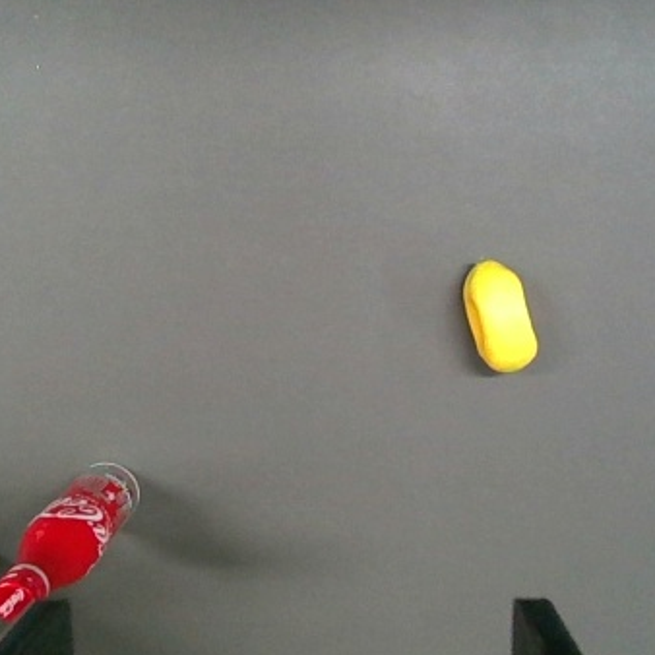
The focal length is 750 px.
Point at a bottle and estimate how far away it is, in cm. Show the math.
Position in the image: (74, 530)
Edge pixels: (37, 516), (89, 568)
Apparent size = √((89 - 37)² + (568 - 516)²) = 74 px
Real size ≈ 5.1 cm
Distance from the camera = focal length × real size / apparent size = 750 × 5.1 / 74 = 51.7 cm
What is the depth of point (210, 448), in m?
0.615
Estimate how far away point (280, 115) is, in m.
0.569
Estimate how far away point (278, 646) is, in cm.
64.5
